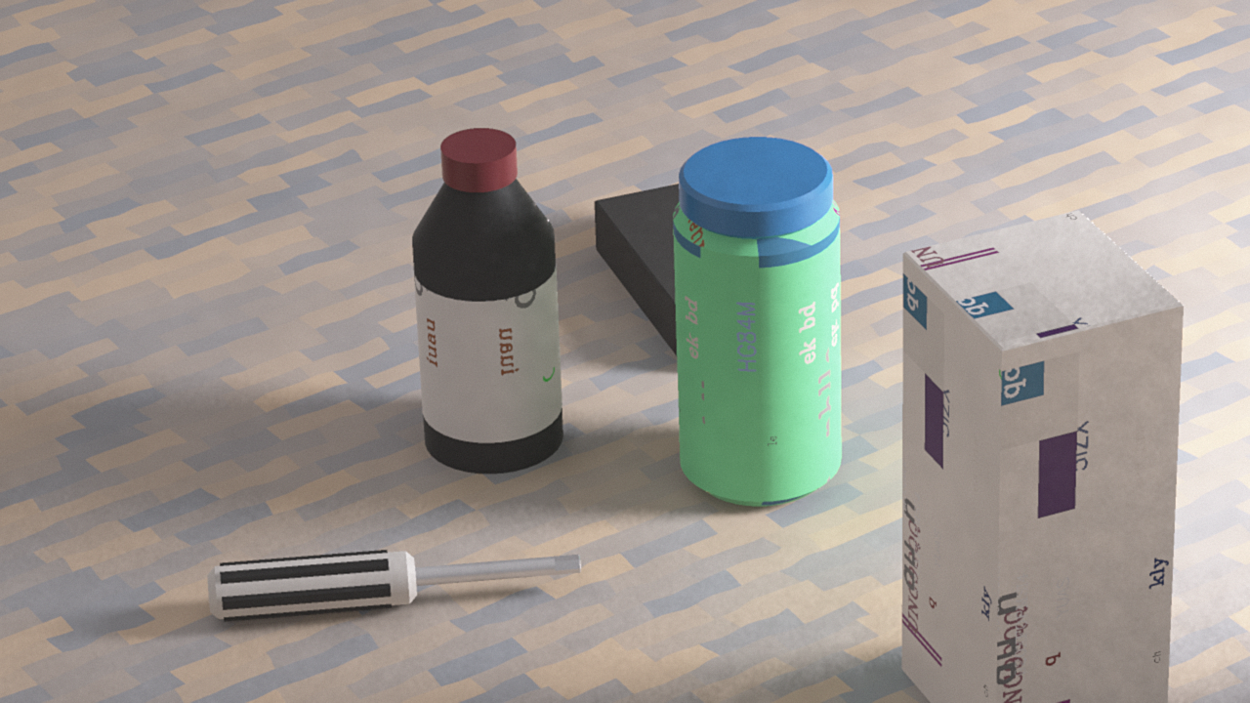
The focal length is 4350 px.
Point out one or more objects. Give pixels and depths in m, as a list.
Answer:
- bottle [487, 312]: 1.723 m
- jar [758, 320]: 1.684 m

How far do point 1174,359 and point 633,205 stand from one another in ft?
1.423

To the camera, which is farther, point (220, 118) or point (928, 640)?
point (220, 118)

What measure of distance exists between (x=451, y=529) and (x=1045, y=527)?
295 millimetres

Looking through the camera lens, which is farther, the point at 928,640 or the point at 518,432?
the point at 518,432

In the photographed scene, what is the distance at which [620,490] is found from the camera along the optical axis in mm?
1748

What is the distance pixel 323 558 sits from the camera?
167.3 centimetres

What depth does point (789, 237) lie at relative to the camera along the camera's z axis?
1673mm

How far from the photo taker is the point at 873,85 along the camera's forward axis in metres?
2.047

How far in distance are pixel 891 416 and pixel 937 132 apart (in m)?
0.252

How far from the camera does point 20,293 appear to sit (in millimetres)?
1901

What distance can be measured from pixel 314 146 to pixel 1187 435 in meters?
0.462

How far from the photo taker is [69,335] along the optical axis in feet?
6.130

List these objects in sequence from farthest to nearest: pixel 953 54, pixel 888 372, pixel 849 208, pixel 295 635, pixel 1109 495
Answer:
pixel 953 54
pixel 849 208
pixel 888 372
pixel 295 635
pixel 1109 495

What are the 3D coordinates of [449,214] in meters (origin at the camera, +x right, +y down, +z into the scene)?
(-0.069, -0.054, 1.718)

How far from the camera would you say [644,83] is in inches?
80.95

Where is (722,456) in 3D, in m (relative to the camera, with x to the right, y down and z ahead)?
(0.038, 0.042, 1.721)

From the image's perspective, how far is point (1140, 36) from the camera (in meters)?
2.083
